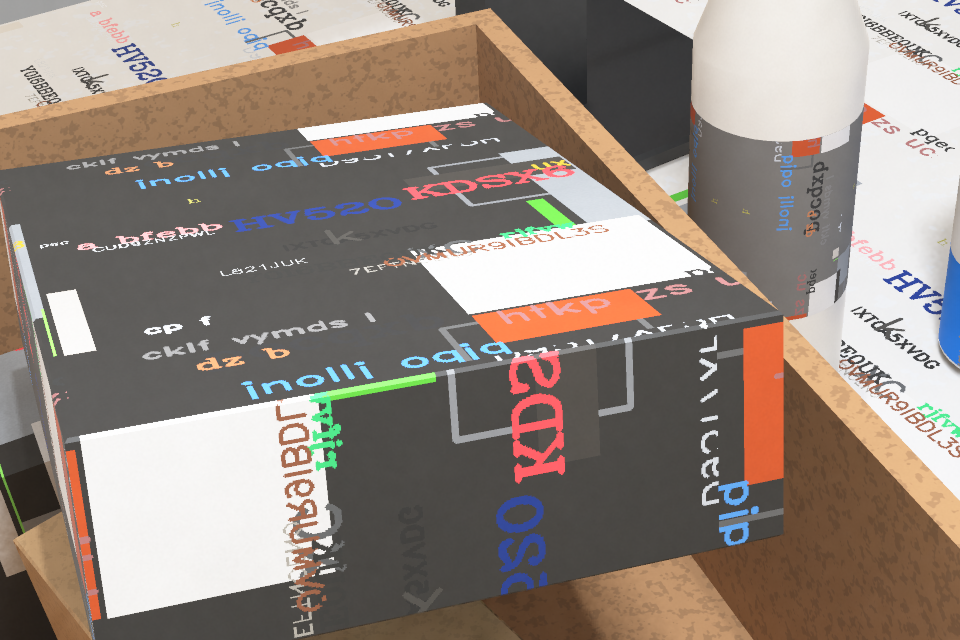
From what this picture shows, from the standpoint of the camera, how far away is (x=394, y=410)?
15.10 inches

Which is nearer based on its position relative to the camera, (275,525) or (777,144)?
(275,525)

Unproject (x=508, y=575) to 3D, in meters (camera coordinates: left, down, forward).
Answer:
(-0.006, 0.057, 0.406)

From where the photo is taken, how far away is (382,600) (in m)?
0.398

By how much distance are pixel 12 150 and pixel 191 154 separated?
0.109 m

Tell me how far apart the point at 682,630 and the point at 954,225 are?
0.643 feet

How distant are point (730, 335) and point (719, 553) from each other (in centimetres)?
19.8

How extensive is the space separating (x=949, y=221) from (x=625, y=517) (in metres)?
0.415

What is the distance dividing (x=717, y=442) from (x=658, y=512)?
21mm

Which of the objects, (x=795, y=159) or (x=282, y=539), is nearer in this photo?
(x=282, y=539)

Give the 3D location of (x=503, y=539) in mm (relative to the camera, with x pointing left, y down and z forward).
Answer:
(-5, 49, 403)

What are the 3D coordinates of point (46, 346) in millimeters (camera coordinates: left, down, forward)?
(99, 6, 412)

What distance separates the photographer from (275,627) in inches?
15.44

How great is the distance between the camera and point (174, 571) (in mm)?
380

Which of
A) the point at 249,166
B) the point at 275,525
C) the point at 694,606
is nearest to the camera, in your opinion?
the point at 275,525

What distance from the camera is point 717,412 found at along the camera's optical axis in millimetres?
409

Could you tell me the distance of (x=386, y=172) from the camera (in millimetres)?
527

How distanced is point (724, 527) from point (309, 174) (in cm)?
17.8

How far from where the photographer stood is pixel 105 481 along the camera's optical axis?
1.210 feet

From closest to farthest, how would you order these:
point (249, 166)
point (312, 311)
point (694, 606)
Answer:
point (312, 311), point (249, 166), point (694, 606)

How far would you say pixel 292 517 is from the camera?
0.385 m

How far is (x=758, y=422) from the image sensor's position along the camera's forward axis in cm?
41.3
